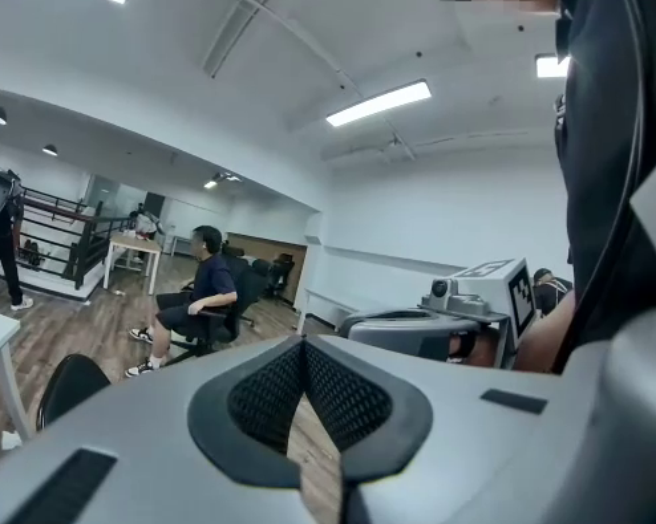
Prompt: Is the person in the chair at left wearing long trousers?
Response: No

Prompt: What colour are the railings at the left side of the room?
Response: Black

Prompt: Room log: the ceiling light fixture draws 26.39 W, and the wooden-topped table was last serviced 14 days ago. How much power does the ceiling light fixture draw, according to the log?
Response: 26.39 W

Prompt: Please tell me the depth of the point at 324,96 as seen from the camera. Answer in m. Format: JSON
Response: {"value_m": 2.19}

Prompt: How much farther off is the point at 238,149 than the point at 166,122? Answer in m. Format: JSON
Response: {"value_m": 0.80}

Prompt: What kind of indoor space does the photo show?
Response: An office or workshop

